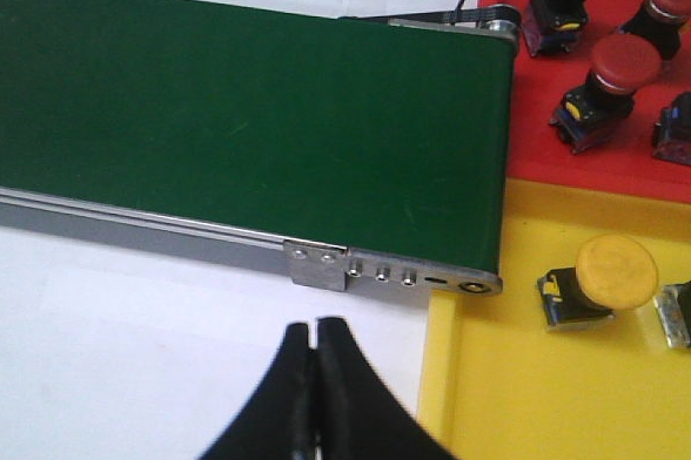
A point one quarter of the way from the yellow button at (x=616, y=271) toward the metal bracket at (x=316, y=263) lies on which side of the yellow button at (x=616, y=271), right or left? Left.
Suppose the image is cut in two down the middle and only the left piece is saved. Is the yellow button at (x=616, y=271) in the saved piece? No.
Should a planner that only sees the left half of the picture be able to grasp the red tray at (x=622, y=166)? No.
